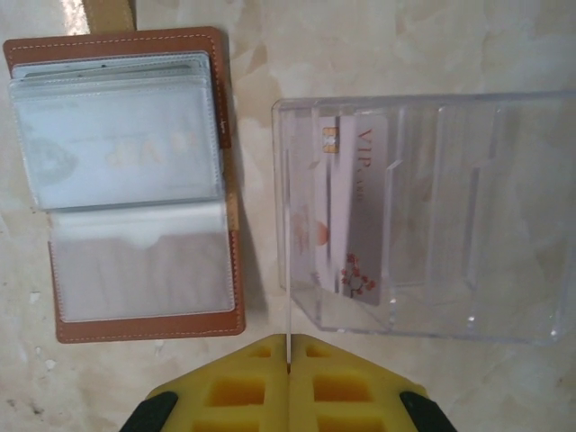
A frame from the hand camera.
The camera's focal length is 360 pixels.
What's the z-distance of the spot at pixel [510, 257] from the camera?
0.205 meters from the camera.
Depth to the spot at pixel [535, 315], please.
Roughly 0.216 meters.
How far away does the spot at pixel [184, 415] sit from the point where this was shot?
Maybe 0.057 meters.
